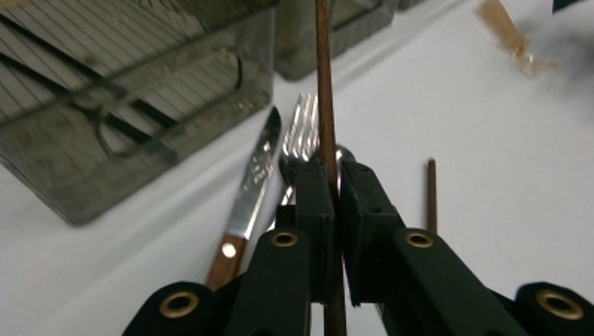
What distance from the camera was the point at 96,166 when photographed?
156 mm

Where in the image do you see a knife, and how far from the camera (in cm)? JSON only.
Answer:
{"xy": [254, 184], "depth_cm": 19.7}

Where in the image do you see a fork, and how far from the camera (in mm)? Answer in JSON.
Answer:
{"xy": [303, 123], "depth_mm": 233}

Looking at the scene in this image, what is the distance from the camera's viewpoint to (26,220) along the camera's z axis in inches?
6.89

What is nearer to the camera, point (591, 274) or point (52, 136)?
point (52, 136)

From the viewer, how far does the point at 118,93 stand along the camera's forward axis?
0.462 ft

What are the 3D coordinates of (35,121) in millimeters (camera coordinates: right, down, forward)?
(-98, -17, 122)

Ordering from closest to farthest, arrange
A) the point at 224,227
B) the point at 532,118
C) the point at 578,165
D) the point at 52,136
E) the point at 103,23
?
the point at 52,136
the point at 224,227
the point at 578,165
the point at 532,118
the point at 103,23

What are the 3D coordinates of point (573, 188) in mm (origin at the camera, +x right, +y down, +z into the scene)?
(192, 14, 219)

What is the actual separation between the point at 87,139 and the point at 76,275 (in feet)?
0.228

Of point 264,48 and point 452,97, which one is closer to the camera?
point 264,48

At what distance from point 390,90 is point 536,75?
152mm

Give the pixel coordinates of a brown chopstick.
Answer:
(323, 78)

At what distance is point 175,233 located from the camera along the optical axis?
0.583 ft

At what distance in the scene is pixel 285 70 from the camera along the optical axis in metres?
0.255

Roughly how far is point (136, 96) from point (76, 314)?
10.4 cm

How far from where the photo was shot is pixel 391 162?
0.220m

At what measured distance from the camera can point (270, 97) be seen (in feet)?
0.778

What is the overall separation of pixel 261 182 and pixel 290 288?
144mm

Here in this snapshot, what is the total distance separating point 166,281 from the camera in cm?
16.3
